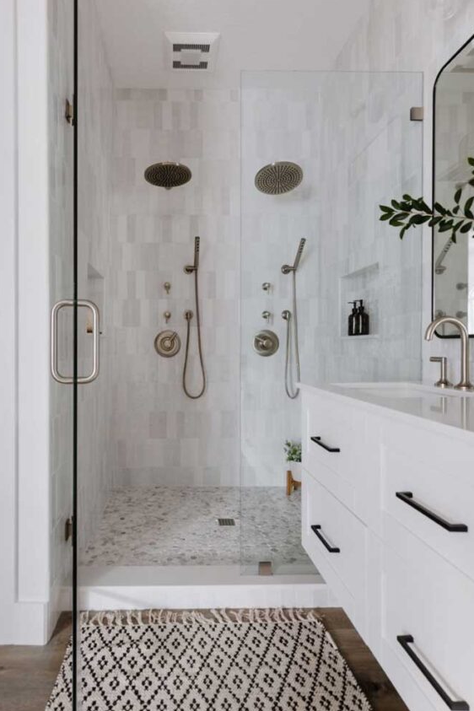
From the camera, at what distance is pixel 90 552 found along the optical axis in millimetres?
2541

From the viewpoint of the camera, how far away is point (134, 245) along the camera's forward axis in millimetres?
3734

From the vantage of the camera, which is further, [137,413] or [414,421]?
[137,413]

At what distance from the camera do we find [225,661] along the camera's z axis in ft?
5.67

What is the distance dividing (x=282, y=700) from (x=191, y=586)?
67cm

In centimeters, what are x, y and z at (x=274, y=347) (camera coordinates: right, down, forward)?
(16, -3, 225)

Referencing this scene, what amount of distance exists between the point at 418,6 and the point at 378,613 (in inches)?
85.6

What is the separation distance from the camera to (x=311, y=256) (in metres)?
2.19

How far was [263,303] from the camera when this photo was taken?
2218 millimetres

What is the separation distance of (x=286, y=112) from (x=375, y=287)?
0.78 metres

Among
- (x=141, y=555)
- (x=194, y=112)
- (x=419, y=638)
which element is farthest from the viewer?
(x=194, y=112)

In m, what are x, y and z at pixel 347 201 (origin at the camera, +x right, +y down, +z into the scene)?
(0.45, -0.63, 2.21)

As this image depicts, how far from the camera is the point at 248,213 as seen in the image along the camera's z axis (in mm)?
2216

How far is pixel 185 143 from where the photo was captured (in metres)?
3.75

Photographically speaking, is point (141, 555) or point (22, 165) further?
point (141, 555)

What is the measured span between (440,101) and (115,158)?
93.9 inches

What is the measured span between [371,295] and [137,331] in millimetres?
1976

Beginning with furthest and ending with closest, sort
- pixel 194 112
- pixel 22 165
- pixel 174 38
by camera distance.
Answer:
pixel 194 112
pixel 174 38
pixel 22 165

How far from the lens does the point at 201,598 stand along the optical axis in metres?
2.11

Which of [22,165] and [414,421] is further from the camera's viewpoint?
[22,165]

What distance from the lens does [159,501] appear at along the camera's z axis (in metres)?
3.36

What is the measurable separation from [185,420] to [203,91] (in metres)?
2.23

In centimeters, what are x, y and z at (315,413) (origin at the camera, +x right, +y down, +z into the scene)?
(26, 19, 179)
